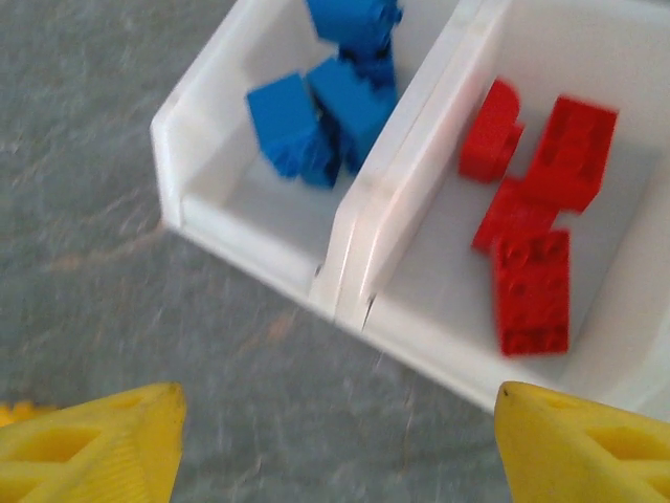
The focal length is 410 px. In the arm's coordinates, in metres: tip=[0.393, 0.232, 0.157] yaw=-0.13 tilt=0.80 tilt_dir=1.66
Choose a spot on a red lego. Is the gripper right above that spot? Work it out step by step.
Red lego: at (492, 140)
Going straight down, the gripper lands at: (397, 392)
Gap right in the image ≈ 0.059 m
Gap up in the image ≈ 0.124 m
Image right, in the arm's axes = (cos(yaw), sin(yaw)) = (cos(-0.13), sin(-0.13)) = (0.992, -0.130)
Image up, in the arm's axes = (-sin(yaw), cos(yaw)) = (0.130, 0.992)
Move = gap right × image right + gap up × image up = 0.059 × (0.992, -0.130) + 0.124 × (0.130, 0.992) = (0.075, 0.115) m
Goal = tip + move = (0.393, 0.232) + (0.075, 0.115) = (0.468, 0.347) m
Length of the move = √(0.075² + 0.115²) = 0.137 m
Lined up (within 0.02 m)? 0.137 ≥ 0.02, so no
